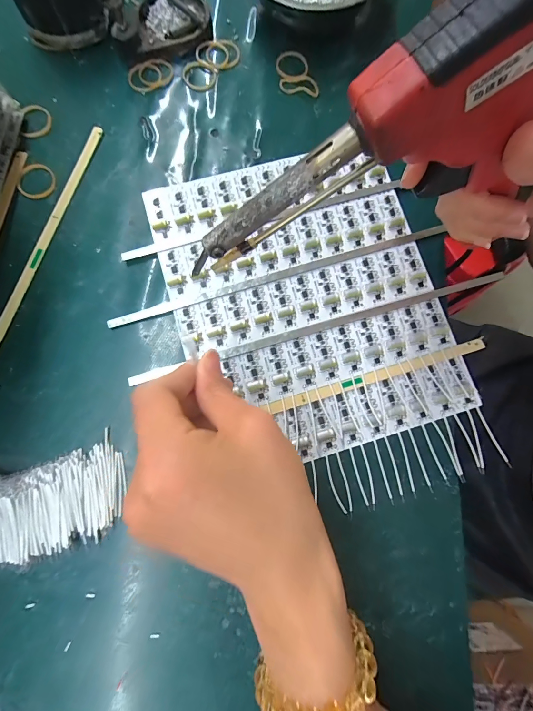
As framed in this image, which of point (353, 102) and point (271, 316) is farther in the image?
point (271, 316)

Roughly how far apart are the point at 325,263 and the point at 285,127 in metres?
0.132

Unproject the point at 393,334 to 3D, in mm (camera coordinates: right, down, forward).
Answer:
(97, -16, 233)

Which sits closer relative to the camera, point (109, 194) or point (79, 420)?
point (79, 420)

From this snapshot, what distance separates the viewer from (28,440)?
0.213 metres

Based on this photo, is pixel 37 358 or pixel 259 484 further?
pixel 37 358

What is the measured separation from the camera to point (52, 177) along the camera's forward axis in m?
0.250

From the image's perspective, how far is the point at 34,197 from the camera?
0.808 feet

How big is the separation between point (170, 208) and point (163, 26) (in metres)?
0.182

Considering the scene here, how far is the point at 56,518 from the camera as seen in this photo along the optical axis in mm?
198

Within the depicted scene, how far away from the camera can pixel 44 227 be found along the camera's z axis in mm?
243

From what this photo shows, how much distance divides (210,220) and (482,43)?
182 mm

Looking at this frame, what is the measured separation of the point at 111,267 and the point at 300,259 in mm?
147

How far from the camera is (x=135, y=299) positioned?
0.233m

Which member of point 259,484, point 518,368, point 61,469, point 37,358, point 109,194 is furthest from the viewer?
point 518,368

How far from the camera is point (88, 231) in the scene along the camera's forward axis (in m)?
0.242

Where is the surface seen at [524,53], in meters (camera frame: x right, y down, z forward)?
(0.086, -0.101, 0.102)

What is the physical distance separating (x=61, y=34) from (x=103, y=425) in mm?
338

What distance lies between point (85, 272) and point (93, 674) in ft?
0.873

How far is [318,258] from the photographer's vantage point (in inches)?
9.49

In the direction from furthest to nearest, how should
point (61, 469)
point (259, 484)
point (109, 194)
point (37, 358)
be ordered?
point (109, 194) > point (37, 358) > point (61, 469) > point (259, 484)

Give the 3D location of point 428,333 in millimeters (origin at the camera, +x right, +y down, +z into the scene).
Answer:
(124, -17, 234)

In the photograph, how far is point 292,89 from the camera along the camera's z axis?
271 millimetres
